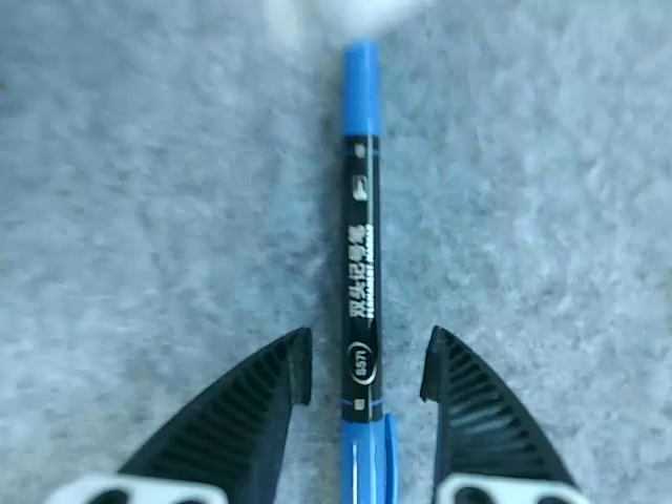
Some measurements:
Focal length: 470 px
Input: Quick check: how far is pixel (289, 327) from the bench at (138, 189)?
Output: 5.3 cm
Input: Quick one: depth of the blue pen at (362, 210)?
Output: 12.6 cm
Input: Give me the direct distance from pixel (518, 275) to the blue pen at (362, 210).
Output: 5.2 cm
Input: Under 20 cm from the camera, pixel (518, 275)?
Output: Yes
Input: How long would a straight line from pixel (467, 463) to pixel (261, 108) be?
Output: 9.8 cm
